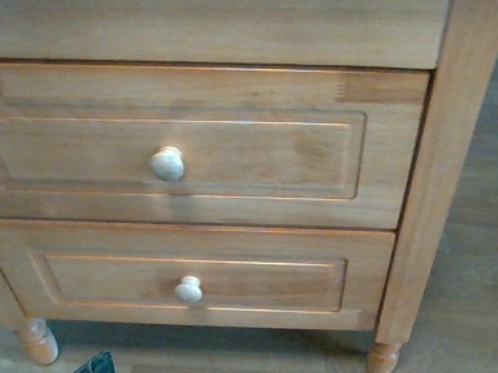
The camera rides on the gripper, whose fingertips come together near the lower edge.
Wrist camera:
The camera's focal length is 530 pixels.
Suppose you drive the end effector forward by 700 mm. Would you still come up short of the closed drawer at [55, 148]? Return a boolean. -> false
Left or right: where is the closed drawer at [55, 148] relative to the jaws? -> In the photo, the closed drawer at [55, 148] is found to the left of the gripper.
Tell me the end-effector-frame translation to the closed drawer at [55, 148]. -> The fingertips will meet the closed drawer at [55, 148] after a gripper-frame move of 180 mm to the left, 66 mm down and 308 mm forward.
